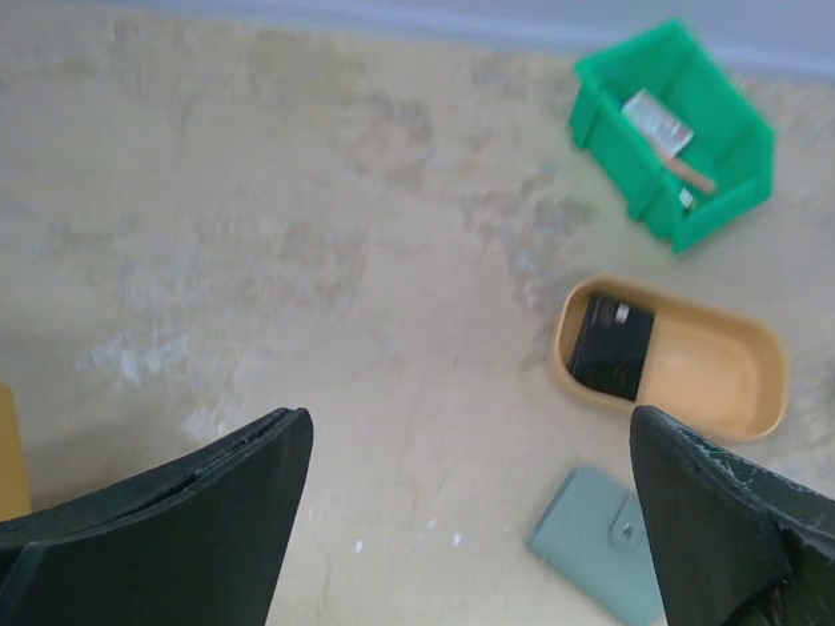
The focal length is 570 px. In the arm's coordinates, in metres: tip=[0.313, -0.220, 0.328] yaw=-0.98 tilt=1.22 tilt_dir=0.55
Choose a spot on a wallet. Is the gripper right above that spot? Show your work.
Wallet: pixel (590, 534)
Where the gripper would land: (432, 511)
Error right in the image ≈ 0.116 m
Error up in the image ≈ -0.016 m
Image right, in the arm's axes = (cos(yaw), sin(yaw)) = (cos(-0.98), sin(-0.98)) = (0.557, -0.830)
Image up, in the arm's axes = (-sin(yaw), cos(yaw)) = (0.830, 0.557)
Move = error right × image right + error up × image up = 0.116 × (0.557, -0.830) + (-0.016) × (0.830, 0.557) = (0.051, -0.105) m
New position = tip + move = (0.313, -0.220) + (0.051, -0.105) = (0.364, -0.325) m
Length of the move = √(0.051² + (-0.105)²) = 0.117 m
Lined up (within 0.02 m)? 0.117 ≥ 0.02, so no
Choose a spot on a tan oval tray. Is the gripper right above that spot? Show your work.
Tan oval tray: pixel (715, 368)
Where the gripper would land: (432, 511)
Error right in the image ≈ 0.237 m
Error up in the image ≈ 0.119 m
Image right, in the arm's axes = (cos(yaw), sin(yaw)) = (cos(-0.98), sin(-0.98)) = (0.557, -0.830)
Image up, in the arm's axes = (-sin(yaw), cos(yaw)) = (0.830, 0.557)
Move = error right × image right + error up × image up = 0.237 × (0.557, -0.830) + 0.119 × (0.830, 0.557) = (0.231, -0.130) m
New position = tip + move = (0.313, -0.220) + (0.231, -0.130) = (0.544, -0.350) m
Length of the move = √(0.231² + (-0.130)²) = 0.265 m
Lined up (within 0.02 m)? 0.265 ≥ 0.02, so no
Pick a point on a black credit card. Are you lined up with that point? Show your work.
Black credit card: pixel (609, 352)
Where the gripper would land: (432, 511)
Error right in the image ≈ 0.135 m
Error up in the image ≈ 0.122 m
Image right, in the arm's axes = (cos(yaw), sin(yaw)) = (cos(-0.98), sin(-0.98)) = (0.557, -0.830)
Image up, in the arm's axes = (-sin(yaw), cos(yaw)) = (0.830, 0.557)
Move = error right × image right + error up × image up = 0.135 × (0.557, -0.830) + 0.122 × (0.830, 0.557) = (0.176, -0.044) m
New position = tip + move = (0.313, -0.220) + (0.176, -0.044) = (0.489, -0.264) m
Length of the move = √(0.176² + (-0.044)²) = 0.181 m
Lined up (within 0.02 m)? 0.181 ≥ 0.02, so no
